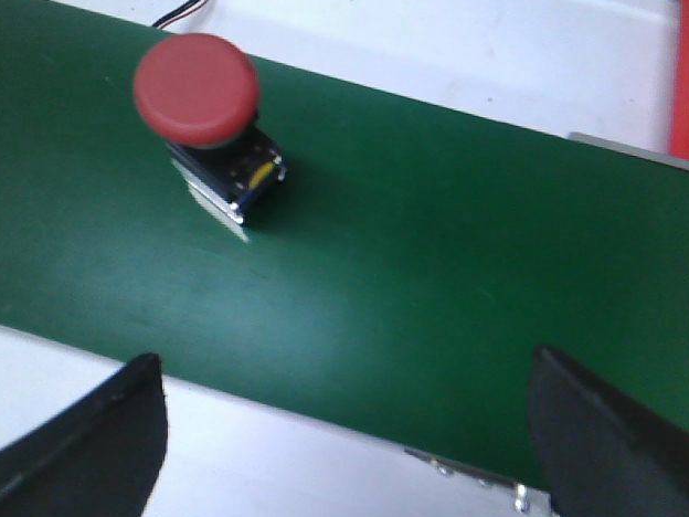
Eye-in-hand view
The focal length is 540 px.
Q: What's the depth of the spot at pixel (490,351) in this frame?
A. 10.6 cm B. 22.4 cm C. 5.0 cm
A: B
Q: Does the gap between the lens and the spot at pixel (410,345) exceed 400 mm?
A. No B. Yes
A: A
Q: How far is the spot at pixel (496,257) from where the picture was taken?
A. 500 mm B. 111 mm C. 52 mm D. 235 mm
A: D
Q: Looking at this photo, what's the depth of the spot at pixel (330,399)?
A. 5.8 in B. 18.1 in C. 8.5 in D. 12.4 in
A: C
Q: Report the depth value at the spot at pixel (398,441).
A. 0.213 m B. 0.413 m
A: A
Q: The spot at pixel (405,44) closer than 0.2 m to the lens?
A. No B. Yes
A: A
